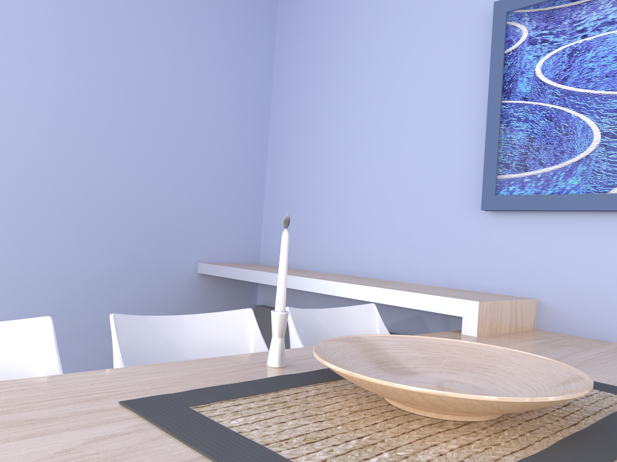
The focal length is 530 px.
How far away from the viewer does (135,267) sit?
2.91m

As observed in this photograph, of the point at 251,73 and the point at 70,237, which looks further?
the point at 251,73

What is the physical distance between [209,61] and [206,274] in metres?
1.28

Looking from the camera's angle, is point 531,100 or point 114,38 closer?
point 531,100

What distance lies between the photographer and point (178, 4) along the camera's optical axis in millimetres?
3033

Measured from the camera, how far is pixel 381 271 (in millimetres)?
2745

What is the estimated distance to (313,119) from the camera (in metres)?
3.20

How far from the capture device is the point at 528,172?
7.03 feet

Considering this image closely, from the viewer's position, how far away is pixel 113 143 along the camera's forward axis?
2.80 metres

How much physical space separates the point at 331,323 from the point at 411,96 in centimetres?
134

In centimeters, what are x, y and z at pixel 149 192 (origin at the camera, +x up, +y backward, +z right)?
(21, -295, -88)

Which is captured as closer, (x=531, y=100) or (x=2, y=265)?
(x=531, y=100)

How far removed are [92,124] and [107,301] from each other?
0.92 m

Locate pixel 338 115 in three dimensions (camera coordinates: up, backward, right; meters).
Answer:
(0.66, -3.05, 0.17)

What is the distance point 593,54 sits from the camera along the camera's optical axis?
1.99 metres

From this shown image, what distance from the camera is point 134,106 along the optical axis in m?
2.88

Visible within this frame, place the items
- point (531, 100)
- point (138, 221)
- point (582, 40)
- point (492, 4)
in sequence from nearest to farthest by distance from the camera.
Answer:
point (582, 40), point (531, 100), point (492, 4), point (138, 221)

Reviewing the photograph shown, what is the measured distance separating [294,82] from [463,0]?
1.19m

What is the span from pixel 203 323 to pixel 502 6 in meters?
1.81

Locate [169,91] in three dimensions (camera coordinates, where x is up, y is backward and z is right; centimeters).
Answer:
(79, -301, -78)

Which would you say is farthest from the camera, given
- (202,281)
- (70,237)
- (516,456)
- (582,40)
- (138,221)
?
(202,281)

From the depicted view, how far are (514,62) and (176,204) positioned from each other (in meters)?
1.90

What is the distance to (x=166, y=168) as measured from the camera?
302 cm
